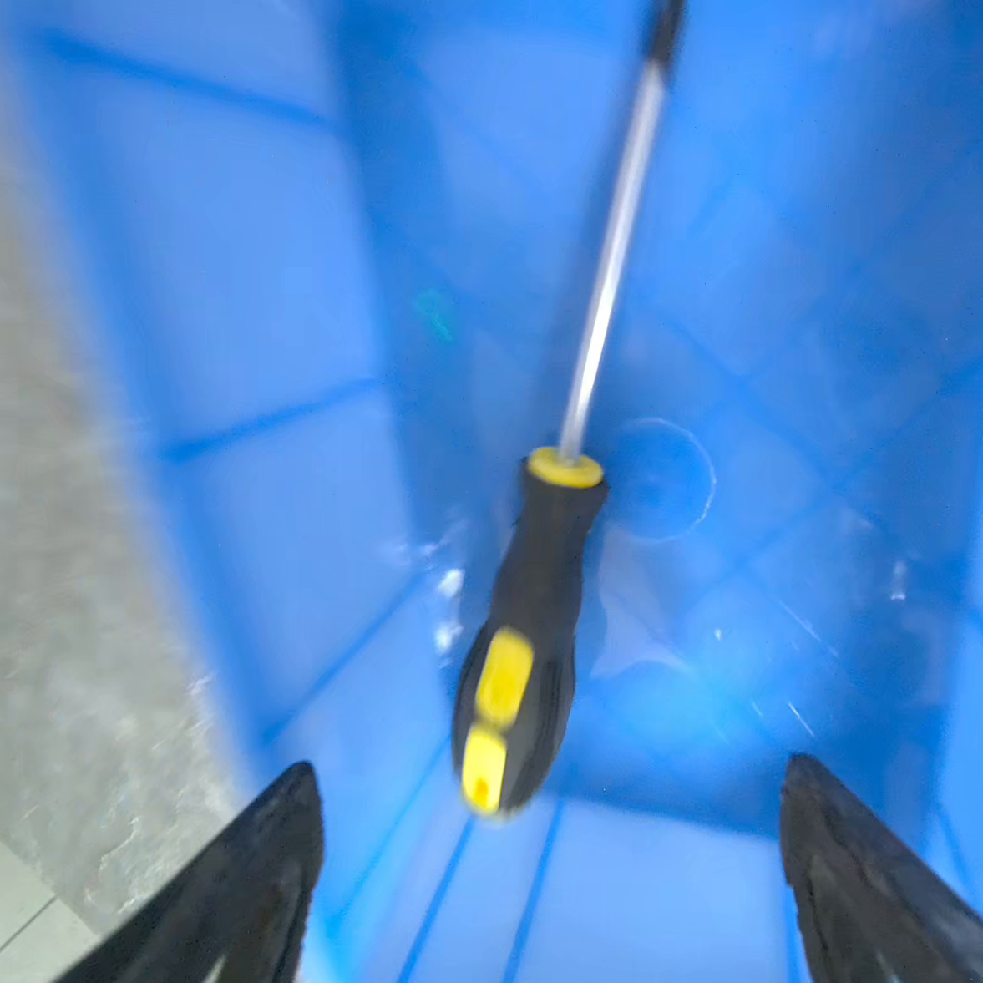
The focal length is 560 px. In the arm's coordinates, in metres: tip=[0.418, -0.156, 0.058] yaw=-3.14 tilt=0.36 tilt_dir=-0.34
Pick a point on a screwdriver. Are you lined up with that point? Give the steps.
Screwdriver: pixel (524, 640)
Where the gripper would land: (605, 655)
Offset right in the picture: about -0.012 m
Offset up in the picture: about 0.015 m
Picture right, in the arm's axes = (cos(yaw), sin(yaw)) = (cos(-3.14), sin(-3.14)) = (-1.000, -0.002)
Picture up, in the arm's axes = (-sin(yaw), cos(yaw)) = (0.002, -1.000)
Move = offset right * picture right + offset up * picture up = -0.012 * (-1.000, -0.002) + 0.015 * (0.002, -1.000) = (0.012, -0.015) m
New position = tip + move = (0.418, -0.156) + (0.012, -0.015) = (0.430, -0.171) m
Distance to move = sqrt(0.012^2 + (-0.015)^2) = 0.019 m
Lined up (within 0.02 m)? 0.019 < 0.02, so yes
